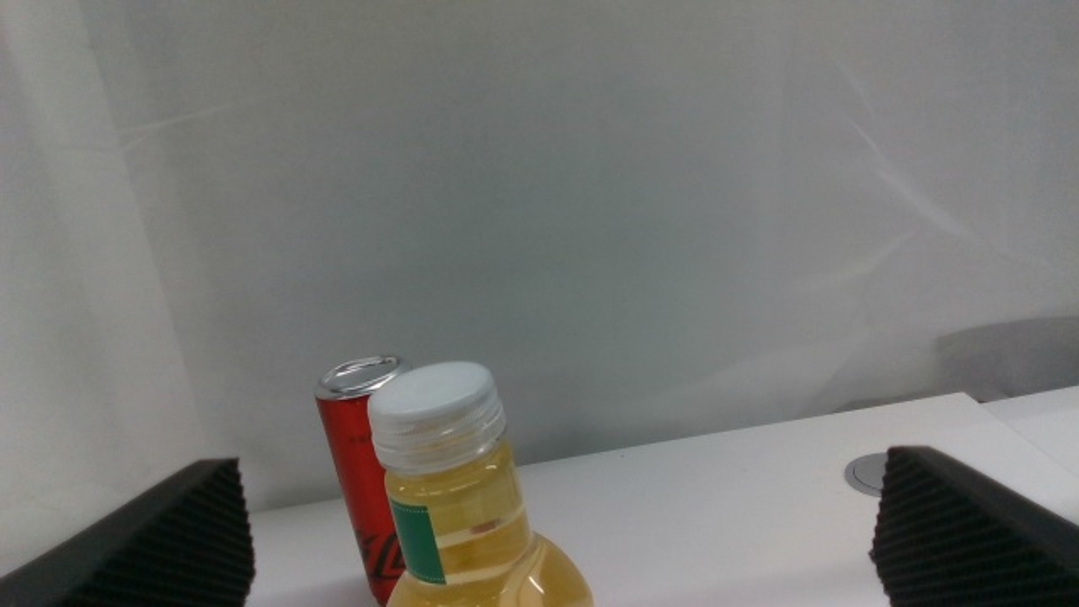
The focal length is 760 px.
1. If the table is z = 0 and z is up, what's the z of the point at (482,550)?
It's 15.5 cm up.
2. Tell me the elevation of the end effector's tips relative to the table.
The drop is 21.2 cm.
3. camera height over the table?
The camera is at 27.2 cm.
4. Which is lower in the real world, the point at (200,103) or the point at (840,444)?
It's the point at (840,444).
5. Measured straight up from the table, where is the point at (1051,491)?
Its height is 0.0 cm.
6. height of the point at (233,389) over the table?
It's 10.1 cm up.
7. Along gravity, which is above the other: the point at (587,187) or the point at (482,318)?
It's the point at (587,187).
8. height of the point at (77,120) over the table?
Its height is 32.1 cm.
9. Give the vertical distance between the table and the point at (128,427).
It's 8.5 cm up.
